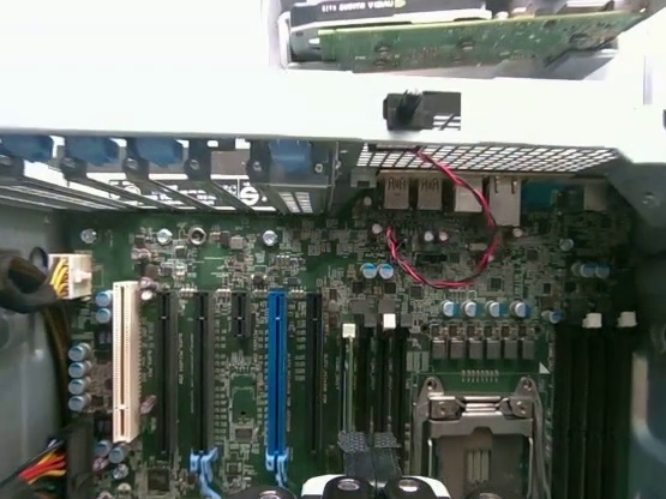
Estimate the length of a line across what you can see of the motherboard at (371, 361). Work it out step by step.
True size ~ 27.5 cm
Opposite edges: (70, 383), (556, 348)
Apparent size = sqrt((556 - 70)**2 + (383 - 348)**2) = 487 px
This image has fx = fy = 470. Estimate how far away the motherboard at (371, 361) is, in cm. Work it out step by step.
Depth = focal length * true size / apparent size = 470 * 27.5 / 487 = 26.5 cm
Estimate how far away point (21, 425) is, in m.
0.233
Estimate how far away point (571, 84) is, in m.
0.121
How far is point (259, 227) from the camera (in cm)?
26.7
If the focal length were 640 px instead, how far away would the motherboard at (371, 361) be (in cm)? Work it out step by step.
Depth = focal length * true size / apparent size = 640 * 27.5 / 487 = 36.1 cm
